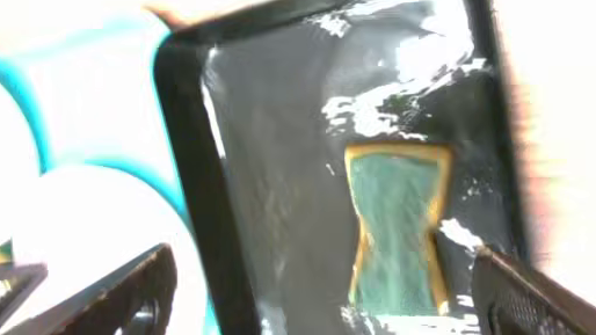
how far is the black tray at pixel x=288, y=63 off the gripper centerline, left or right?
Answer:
2.2 centimetres to the left
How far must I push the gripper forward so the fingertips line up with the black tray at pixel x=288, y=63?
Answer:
14.9 centimetres
